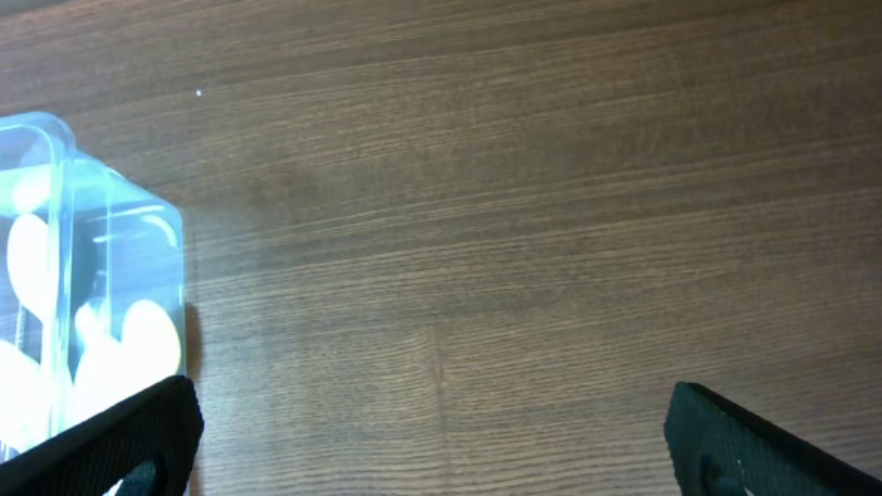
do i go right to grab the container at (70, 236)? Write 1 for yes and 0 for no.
0
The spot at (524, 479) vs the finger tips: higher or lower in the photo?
Lower.
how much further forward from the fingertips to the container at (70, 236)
~0.111 meters.
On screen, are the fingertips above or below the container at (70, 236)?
Below.
